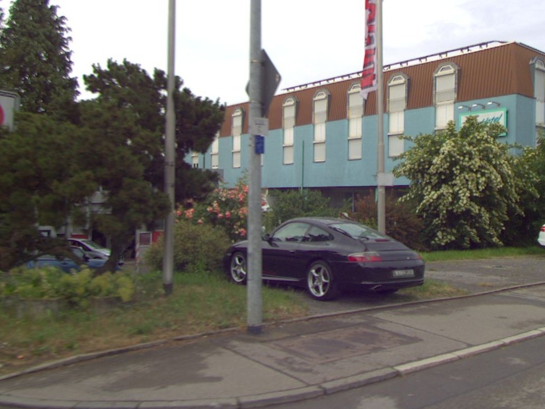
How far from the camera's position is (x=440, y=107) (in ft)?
111

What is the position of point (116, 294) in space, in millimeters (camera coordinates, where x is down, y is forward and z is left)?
(1054, 6665, 1885)

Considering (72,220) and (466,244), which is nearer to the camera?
(72,220)

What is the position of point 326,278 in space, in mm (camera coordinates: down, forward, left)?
(1126, 8581, -863)

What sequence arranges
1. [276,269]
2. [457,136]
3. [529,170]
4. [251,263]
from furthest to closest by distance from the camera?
[529,170], [457,136], [251,263], [276,269]

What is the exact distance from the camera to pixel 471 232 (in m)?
20.7

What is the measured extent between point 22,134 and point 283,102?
39.2 metres

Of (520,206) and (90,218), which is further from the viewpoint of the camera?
(520,206)

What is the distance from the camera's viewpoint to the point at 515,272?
12449mm

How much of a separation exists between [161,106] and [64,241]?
2689mm

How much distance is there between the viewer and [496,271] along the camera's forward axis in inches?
497

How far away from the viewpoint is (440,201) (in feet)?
67.7

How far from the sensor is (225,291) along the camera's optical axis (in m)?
8.26

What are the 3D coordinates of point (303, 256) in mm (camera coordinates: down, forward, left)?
(827, 8945, -513)

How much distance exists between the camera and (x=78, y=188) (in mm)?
6733

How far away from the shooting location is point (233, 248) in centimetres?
1070

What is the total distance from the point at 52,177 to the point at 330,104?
35.6 meters

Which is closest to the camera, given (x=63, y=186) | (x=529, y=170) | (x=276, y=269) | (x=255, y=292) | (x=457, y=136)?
(x=63, y=186)

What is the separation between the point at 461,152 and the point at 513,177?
211cm

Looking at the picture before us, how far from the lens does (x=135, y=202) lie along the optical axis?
698cm

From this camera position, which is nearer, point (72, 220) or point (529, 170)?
point (72, 220)

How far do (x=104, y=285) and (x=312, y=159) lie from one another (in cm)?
3674

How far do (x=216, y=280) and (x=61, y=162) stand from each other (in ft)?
11.4
